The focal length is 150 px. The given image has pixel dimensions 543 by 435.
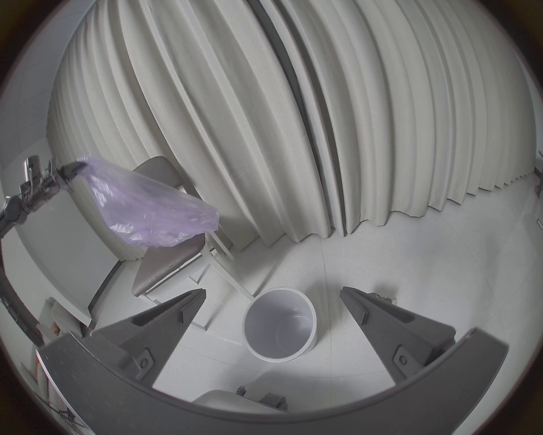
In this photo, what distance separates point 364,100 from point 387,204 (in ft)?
1.693

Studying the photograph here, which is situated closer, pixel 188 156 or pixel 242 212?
pixel 188 156

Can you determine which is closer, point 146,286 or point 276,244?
point 146,286

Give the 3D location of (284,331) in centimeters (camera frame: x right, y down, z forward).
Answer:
(5.6, 47.9, 52.3)

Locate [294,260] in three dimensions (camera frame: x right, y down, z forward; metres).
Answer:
(0.134, 0.241, 0.813)

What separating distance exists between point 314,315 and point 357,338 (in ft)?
0.908

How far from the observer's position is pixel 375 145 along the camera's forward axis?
1.652 feet

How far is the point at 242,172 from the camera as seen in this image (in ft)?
2.324

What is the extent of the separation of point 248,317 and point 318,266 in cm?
44.7

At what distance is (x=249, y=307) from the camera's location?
43.3 centimetres

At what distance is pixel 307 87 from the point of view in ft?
1.284

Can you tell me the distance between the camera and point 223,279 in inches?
34.98

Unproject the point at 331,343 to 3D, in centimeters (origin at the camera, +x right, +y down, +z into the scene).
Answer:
(22.7, 47.3, 42.2)

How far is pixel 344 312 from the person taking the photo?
49.6 cm

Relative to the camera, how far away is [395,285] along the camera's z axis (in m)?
0.470

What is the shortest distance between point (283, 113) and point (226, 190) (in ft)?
1.719

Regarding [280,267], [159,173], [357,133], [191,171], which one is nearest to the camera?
[357,133]

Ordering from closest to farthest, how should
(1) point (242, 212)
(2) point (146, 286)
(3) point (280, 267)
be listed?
(2) point (146, 286) → (3) point (280, 267) → (1) point (242, 212)

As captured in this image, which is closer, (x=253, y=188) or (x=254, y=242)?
(x=253, y=188)

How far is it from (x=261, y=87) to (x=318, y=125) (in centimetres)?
29.1

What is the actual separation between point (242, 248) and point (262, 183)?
1.653ft

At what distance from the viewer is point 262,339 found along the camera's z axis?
42.2 cm

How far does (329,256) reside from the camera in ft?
2.431
